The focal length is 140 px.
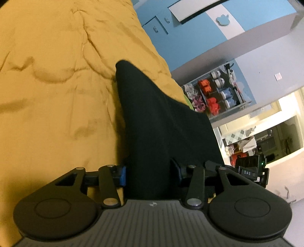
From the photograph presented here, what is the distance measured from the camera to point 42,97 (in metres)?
0.099

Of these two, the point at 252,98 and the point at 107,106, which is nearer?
the point at 107,106

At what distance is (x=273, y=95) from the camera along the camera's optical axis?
123.9 cm

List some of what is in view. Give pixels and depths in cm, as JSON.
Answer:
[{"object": "wrinkled mustard-yellow quilted bedspread", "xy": [57, 85], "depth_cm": 11.7}]

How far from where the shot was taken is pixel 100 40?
200 mm

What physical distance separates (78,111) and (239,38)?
1513 mm

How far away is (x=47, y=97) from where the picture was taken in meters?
0.104

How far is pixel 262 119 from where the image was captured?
10.080ft

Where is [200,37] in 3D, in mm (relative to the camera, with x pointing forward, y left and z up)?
(1140, -461, 887)

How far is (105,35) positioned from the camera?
21.4cm

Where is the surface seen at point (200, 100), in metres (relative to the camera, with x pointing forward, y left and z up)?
(1.545, -0.537, 0.311)

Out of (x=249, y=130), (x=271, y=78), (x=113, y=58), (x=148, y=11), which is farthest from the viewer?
(x=249, y=130)

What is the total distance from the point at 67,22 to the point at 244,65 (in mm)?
1886

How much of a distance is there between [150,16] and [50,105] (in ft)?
6.362

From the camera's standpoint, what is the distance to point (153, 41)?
145.3cm

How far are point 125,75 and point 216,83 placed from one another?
1507 millimetres

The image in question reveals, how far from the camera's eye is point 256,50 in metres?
1.256
